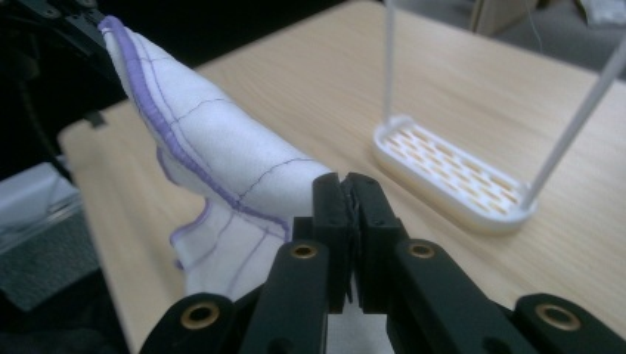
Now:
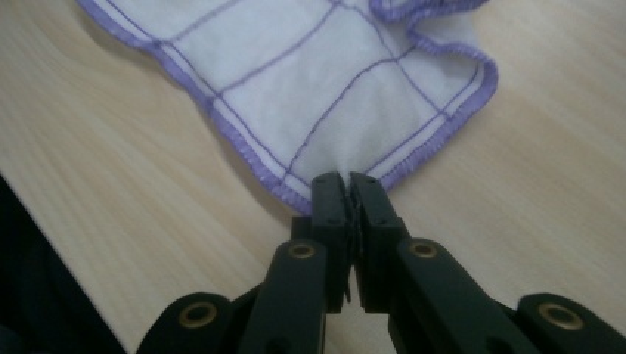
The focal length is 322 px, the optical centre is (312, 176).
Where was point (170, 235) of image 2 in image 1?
out of view
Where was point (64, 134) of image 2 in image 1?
out of view
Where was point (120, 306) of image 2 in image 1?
out of view
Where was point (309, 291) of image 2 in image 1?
on the gripper
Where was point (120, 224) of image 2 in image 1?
out of view
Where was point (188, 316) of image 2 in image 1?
on the gripper
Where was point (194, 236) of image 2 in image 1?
out of view
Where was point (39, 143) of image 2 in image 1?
out of view
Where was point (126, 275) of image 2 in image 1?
out of view
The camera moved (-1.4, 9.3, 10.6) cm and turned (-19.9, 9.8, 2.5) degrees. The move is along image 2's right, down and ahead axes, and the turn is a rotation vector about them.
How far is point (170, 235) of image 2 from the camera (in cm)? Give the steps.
Same point in image 1: out of view, so can't triangulate
Depth by eye ≈ 12.8 cm
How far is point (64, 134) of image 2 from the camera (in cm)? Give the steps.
Same point in image 1: out of view, so can't triangulate
Depth by eye ≈ 14.3 cm
